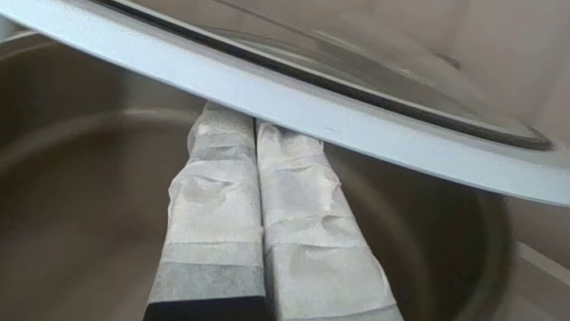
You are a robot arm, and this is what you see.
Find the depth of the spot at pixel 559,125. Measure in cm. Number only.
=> 38
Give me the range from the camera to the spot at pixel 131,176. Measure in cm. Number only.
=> 37
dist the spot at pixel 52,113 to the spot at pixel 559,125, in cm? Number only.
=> 35
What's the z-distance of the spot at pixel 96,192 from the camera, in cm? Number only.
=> 35
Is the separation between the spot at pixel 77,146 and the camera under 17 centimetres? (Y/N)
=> N
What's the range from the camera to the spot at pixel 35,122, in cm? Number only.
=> 34
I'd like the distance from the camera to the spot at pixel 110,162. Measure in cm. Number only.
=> 37
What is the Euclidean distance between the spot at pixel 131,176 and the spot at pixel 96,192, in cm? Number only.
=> 3
